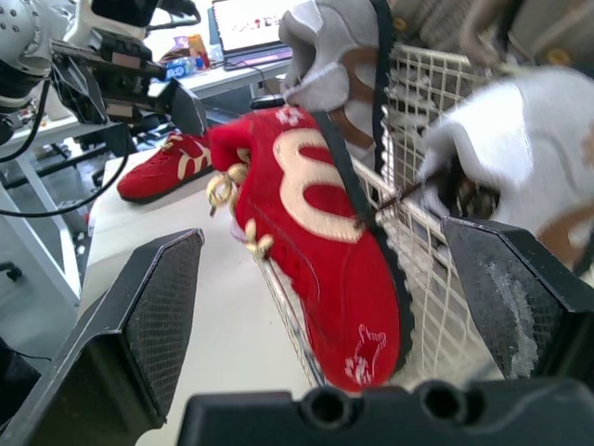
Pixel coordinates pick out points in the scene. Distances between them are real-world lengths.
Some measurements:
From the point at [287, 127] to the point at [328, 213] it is 5.5 centimeters.
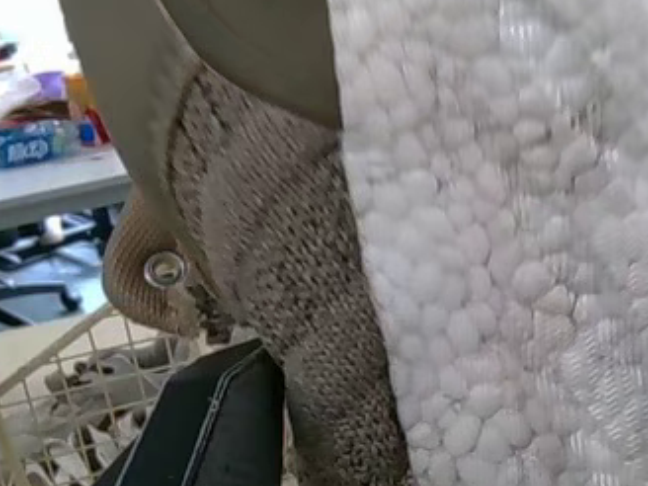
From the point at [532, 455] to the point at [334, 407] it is 2.3 centimeters.
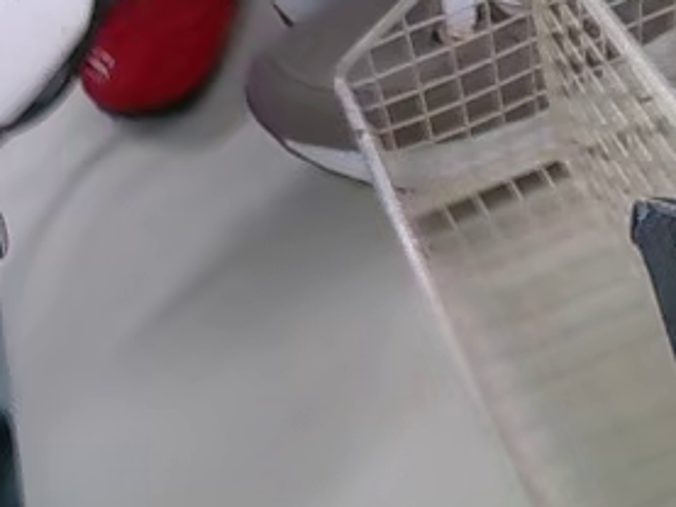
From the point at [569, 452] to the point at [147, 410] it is 15.7 centimeters.
